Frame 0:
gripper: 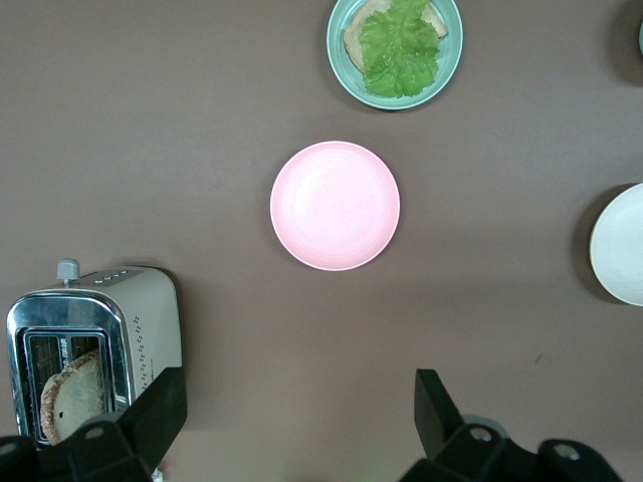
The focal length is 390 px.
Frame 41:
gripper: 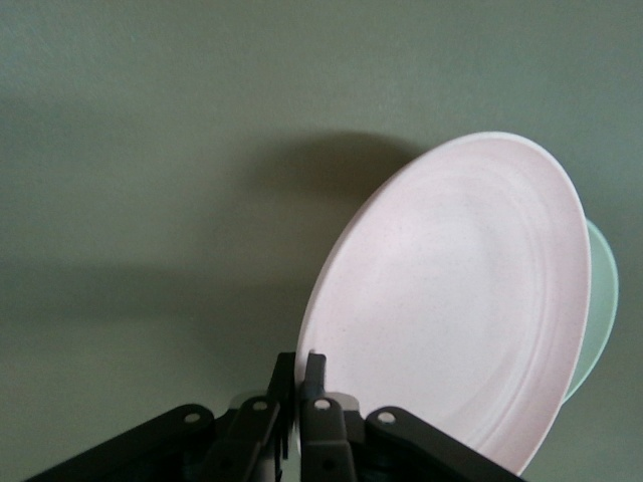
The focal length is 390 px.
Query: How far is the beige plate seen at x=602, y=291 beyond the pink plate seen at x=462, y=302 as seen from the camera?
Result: 0.081 m, approximately.
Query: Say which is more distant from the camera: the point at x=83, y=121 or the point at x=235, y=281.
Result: the point at x=235, y=281
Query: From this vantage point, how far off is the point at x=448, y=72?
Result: About 0.222 m from the camera.
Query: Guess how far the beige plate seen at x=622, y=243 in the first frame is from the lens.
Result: The beige plate seen at x=622, y=243 in the first frame sits about 0.599 m away.
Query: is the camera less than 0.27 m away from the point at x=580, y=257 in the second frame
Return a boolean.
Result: True
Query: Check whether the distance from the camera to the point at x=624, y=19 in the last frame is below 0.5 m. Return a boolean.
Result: True
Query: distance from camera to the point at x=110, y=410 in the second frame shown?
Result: About 0.243 m.
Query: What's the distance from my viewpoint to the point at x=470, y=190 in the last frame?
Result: Roughly 0.174 m.
